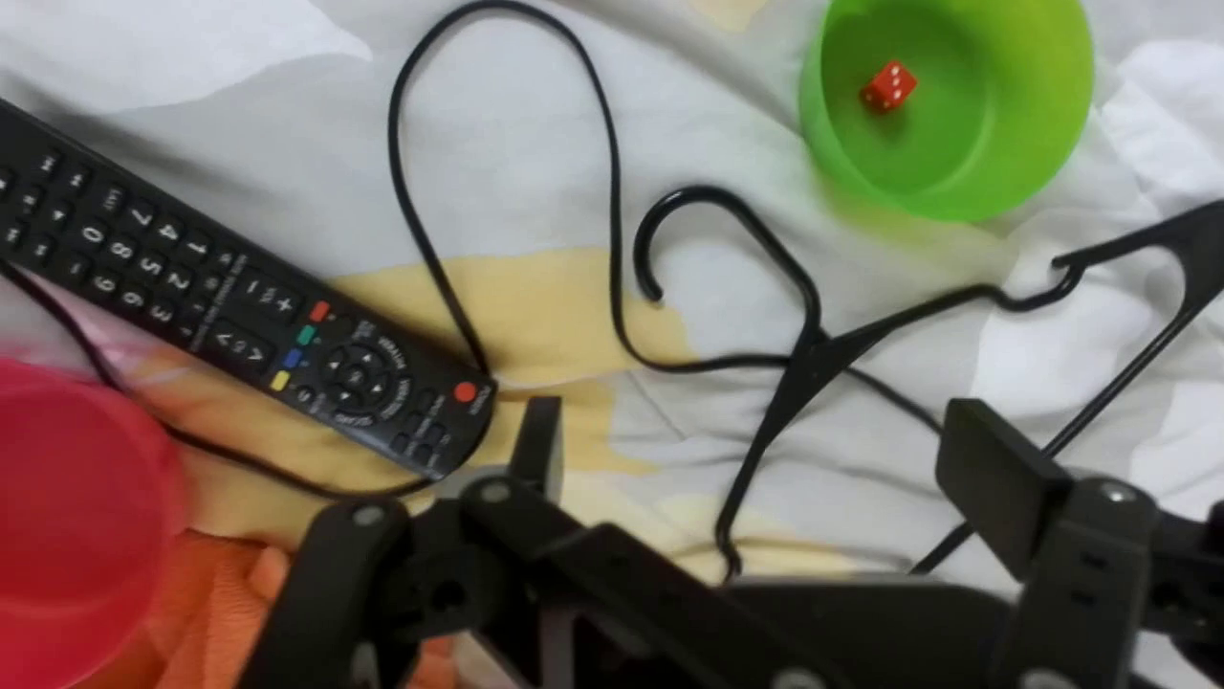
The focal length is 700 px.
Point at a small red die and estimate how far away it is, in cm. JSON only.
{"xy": [894, 82], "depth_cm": 30.2}
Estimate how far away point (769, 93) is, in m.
0.303
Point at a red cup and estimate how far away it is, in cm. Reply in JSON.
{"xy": [91, 470], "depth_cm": 27.3}
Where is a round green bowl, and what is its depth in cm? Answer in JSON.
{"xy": [953, 156], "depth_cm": 32.4}
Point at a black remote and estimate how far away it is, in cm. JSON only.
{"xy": [99, 233], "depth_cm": 25.4}
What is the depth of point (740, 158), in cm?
29.8
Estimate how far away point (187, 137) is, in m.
0.266
